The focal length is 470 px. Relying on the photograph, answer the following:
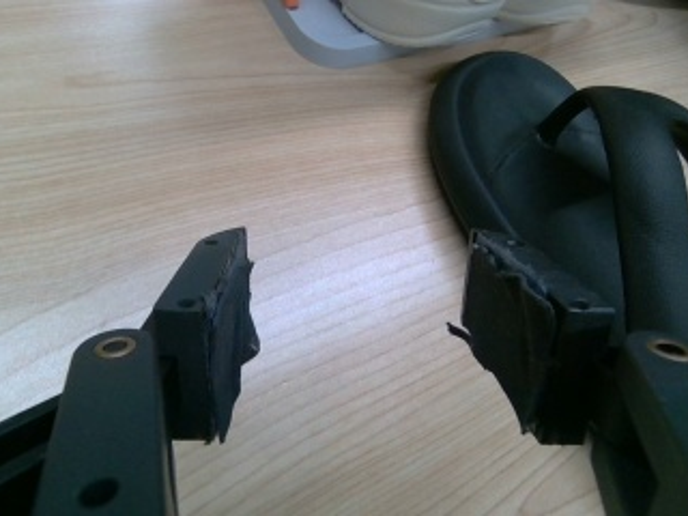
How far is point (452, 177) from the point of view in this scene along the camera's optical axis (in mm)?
212

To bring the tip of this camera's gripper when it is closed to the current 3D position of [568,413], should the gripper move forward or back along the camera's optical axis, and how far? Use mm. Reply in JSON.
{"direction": "back", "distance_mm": 31}

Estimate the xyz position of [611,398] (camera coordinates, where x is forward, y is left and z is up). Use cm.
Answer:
(7.4, -4.1, -2.2)

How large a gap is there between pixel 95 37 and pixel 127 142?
5.9 centimetres

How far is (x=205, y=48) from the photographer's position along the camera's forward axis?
216mm

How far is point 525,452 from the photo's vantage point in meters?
0.184

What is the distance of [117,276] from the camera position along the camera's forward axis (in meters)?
0.159

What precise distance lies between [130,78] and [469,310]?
0.571ft

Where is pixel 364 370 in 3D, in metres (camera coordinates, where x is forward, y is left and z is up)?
(0.176, -0.007, -0.042)

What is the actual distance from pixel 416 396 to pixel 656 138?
140mm

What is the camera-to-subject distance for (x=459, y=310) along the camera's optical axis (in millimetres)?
200

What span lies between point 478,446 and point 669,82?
12.17 inches

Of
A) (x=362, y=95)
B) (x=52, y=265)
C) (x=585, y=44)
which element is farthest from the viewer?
(x=585, y=44)

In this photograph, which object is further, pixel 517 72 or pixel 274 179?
pixel 517 72

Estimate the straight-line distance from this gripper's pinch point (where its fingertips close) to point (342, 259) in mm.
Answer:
81

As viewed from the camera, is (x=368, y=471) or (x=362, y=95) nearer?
(x=368, y=471)

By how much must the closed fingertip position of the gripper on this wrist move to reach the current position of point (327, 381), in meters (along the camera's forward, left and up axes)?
(0.057, 0.008, -0.043)

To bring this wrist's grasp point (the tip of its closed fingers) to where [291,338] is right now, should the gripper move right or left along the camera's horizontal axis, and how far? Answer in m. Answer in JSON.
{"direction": "left", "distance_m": 0.022}

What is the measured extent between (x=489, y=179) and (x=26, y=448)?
0.197 m

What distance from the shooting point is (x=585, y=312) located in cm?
7.5

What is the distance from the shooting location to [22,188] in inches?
6.32

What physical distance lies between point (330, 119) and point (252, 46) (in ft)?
0.179

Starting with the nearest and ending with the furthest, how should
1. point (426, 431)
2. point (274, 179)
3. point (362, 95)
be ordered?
1. point (426, 431)
2. point (274, 179)
3. point (362, 95)

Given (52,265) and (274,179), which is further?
(274,179)

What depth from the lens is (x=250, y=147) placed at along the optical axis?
7.91 inches

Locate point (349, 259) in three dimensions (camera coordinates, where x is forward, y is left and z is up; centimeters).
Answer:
(19.4, -0.2, 0.0)

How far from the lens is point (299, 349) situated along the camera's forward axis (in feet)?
0.559
